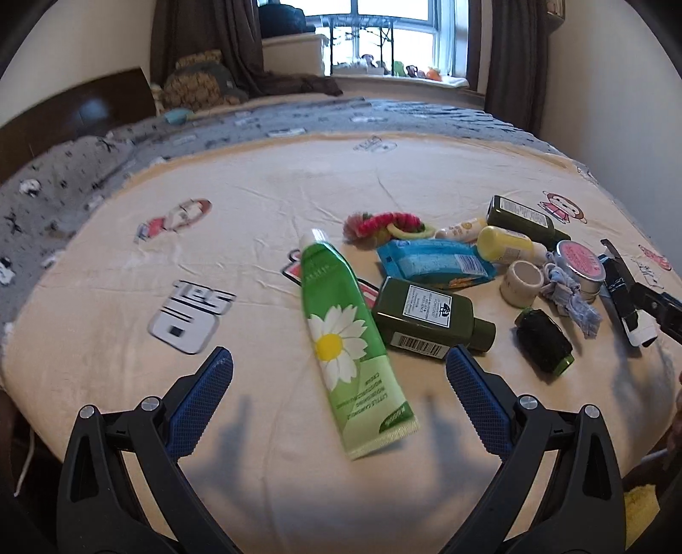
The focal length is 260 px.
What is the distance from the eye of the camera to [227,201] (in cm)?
32.4

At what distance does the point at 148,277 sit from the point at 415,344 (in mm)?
255

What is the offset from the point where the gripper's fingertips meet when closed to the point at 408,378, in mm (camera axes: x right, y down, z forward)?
(40, 28, 15)

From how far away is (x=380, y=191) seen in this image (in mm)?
315

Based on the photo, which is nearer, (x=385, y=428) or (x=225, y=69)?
(x=385, y=428)

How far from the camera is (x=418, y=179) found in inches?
13.47

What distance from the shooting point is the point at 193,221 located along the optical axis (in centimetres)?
29.4

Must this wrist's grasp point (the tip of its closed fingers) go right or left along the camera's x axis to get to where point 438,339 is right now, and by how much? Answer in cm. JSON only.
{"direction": "right", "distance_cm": 5.7}

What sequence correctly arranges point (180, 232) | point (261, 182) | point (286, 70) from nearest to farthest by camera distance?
point (180, 232), point (261, 182), point (286, 70)

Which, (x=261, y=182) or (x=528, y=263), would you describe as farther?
(x=261, y=182)

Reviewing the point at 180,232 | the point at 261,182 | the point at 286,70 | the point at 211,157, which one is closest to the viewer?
the point at 180,232

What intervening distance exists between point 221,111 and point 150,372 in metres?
1.439

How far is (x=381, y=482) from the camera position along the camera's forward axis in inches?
4.04

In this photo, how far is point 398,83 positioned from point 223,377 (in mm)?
1770

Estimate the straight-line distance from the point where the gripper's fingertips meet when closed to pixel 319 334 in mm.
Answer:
34

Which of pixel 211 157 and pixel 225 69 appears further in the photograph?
pixel 225 69

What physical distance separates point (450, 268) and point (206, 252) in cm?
22.8

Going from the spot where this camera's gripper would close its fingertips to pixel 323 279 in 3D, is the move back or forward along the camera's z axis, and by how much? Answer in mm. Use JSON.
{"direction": "forward", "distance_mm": 50}

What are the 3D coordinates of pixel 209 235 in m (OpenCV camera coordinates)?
(-0.149, -0.044, 0.266)

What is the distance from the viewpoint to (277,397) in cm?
13.8

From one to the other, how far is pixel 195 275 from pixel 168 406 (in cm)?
17.6

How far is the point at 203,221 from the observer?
0.289 meters

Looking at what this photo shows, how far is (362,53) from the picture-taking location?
64.62 inches

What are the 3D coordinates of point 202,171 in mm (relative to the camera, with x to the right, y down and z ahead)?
(-267, -195, 423)

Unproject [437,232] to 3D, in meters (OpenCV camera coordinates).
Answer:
(0.087, -0.038, 0.228)

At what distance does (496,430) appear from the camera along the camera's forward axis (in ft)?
0.204

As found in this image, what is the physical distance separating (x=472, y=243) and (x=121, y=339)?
0.334m
